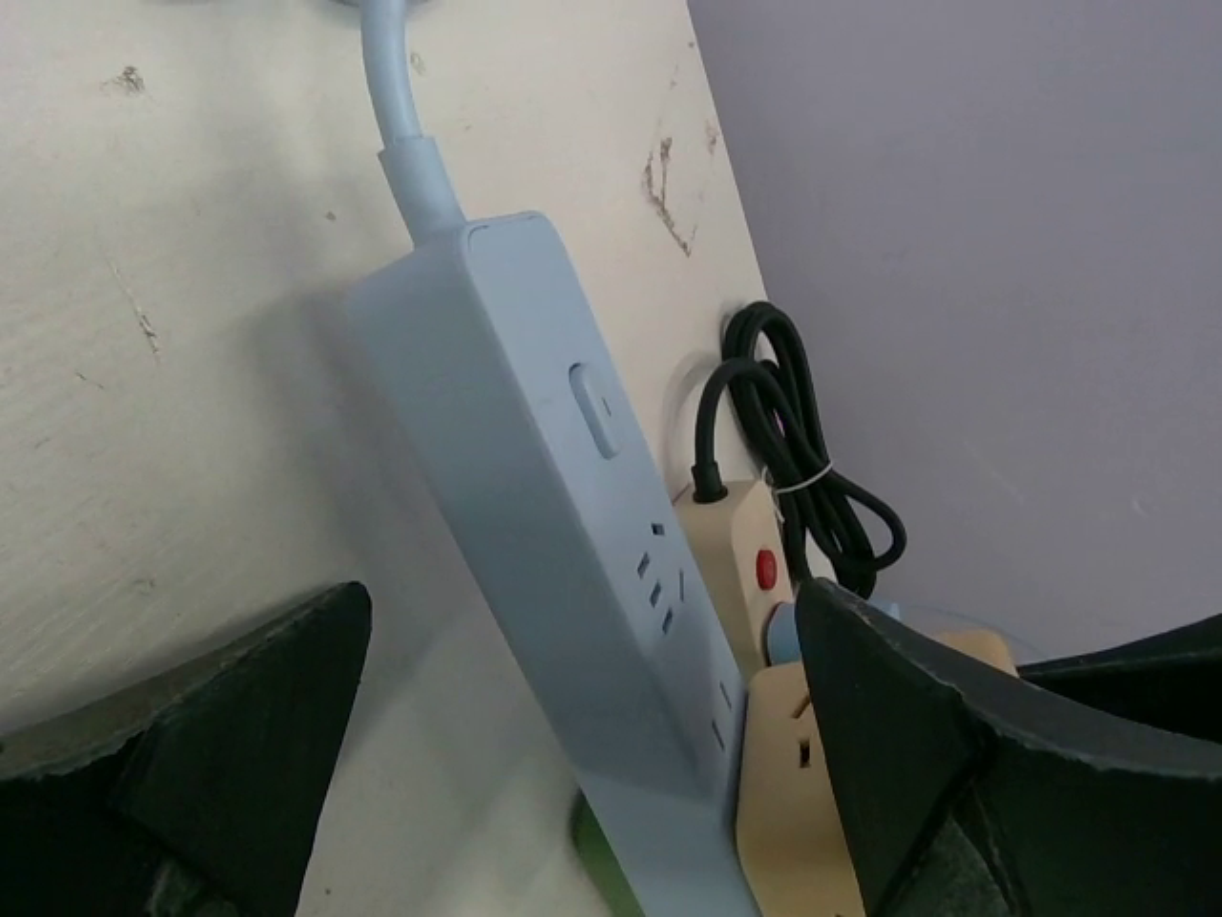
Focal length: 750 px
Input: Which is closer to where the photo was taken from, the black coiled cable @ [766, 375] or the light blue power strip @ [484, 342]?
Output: light blue power strip
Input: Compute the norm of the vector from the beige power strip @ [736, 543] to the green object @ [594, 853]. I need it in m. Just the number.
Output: 0.106
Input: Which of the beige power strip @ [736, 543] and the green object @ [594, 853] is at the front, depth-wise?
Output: green object
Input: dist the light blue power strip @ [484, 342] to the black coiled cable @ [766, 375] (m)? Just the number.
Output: 0.232
